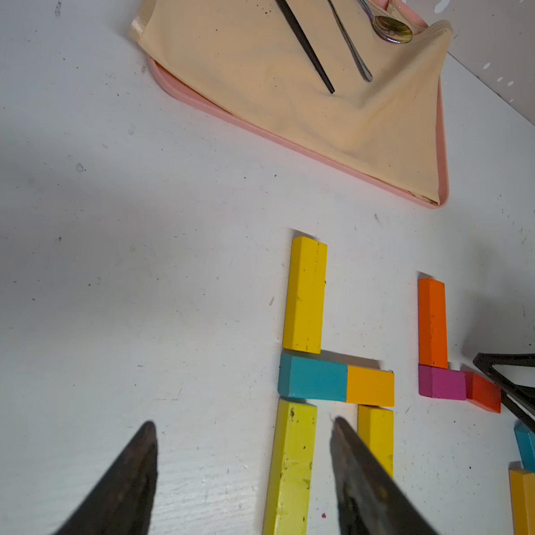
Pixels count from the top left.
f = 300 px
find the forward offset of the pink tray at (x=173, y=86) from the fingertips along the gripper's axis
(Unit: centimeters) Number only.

19.9

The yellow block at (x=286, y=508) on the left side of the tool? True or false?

false

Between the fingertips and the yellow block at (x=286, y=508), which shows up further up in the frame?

the fingertips

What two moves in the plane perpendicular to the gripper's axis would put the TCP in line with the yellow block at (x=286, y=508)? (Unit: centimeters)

3.2 to the right and 15.4 down

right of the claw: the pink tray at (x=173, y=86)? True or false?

false

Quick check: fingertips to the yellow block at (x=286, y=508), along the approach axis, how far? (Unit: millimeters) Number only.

54

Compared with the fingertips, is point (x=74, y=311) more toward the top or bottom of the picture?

top

